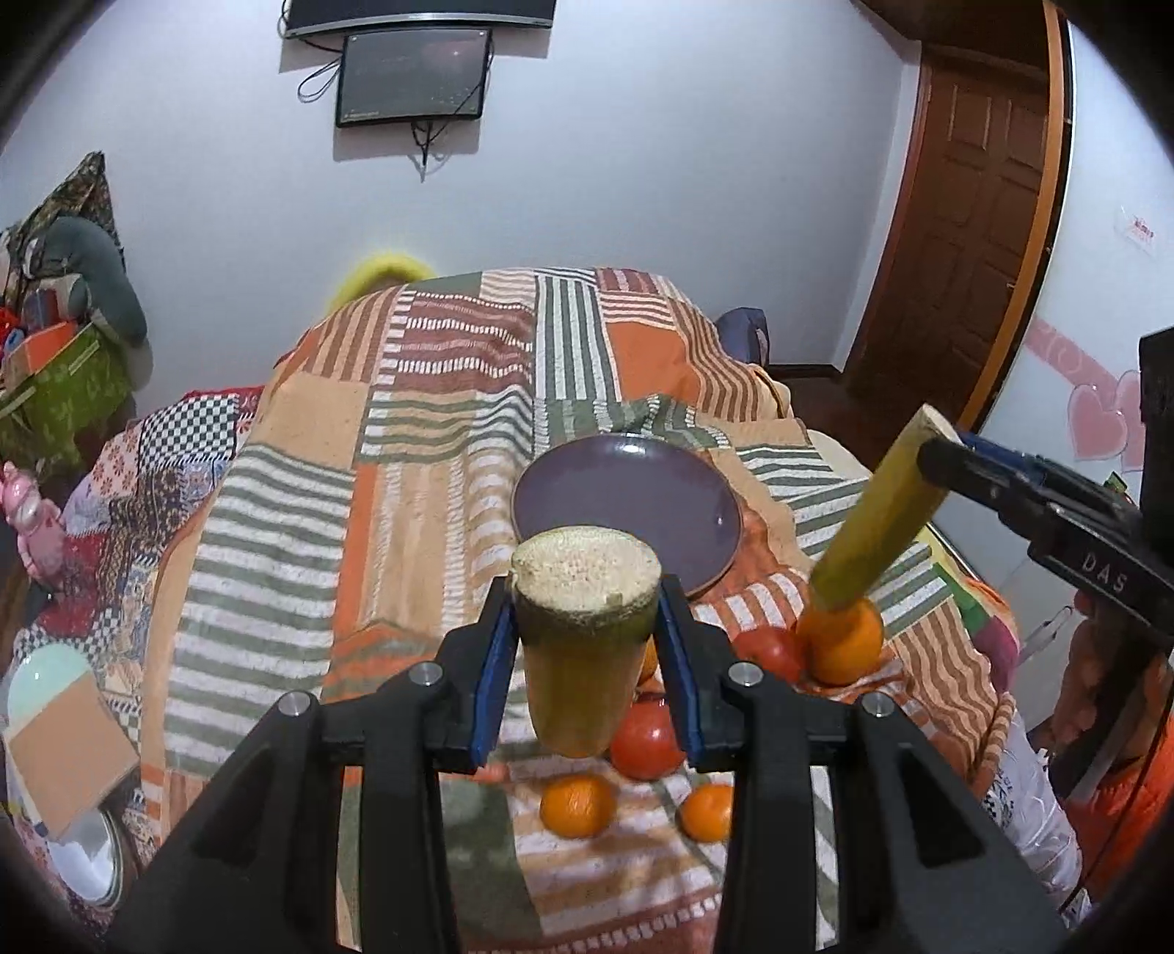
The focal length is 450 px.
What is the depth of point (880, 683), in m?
0.250
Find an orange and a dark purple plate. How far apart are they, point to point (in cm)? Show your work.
Orange: pixel (577, 803), depth ≈ 17.4 cm
Dark purple plate: pixel (646, 488), depth ≈ 40.7 cm
Offset in the image plane ≈ 15.6 cm
Depth offset = 40.7 - 17.4 = 23.3 cm
Distance = √(offset in the image plane² + depth offset²) = √(15.6² + 23.3²) = 28.0 cm
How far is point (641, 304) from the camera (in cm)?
69.5
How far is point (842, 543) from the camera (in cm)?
19.6
